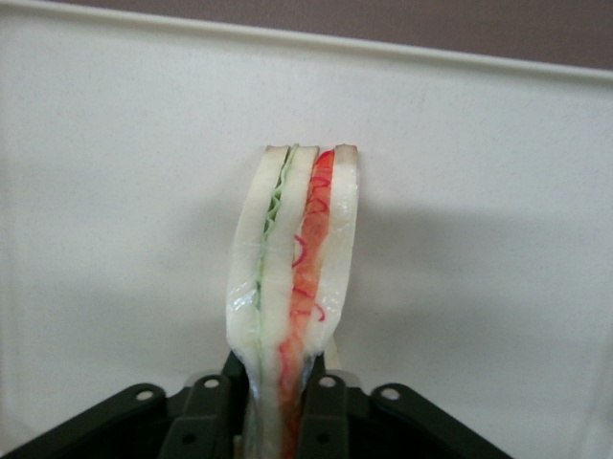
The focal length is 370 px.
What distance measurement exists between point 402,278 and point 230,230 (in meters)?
0.10

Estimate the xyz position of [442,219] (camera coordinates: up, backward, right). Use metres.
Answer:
(0.008, -0.197, 0.071)

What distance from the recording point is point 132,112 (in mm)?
189

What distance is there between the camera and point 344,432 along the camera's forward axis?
0.287 ft

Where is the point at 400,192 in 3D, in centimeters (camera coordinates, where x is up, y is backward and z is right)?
(2.2, -19.5, 4.8)

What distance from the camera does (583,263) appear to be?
0.660ft

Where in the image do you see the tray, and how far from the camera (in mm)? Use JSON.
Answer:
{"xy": [115, 190], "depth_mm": 198}

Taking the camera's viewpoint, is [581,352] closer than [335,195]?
No

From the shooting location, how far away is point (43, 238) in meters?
0.21

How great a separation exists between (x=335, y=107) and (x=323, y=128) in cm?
1.2

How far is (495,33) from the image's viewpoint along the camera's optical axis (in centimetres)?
17.7

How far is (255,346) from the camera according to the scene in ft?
0.42

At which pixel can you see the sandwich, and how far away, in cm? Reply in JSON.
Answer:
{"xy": [295, 277], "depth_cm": 13.7}

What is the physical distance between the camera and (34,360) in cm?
22.4

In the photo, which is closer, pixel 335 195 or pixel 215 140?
pixel 335 195

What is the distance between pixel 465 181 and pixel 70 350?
247 mm

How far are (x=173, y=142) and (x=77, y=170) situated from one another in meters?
0.06

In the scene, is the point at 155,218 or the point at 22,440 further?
the point at 22,440

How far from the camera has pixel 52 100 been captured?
0.618 feet
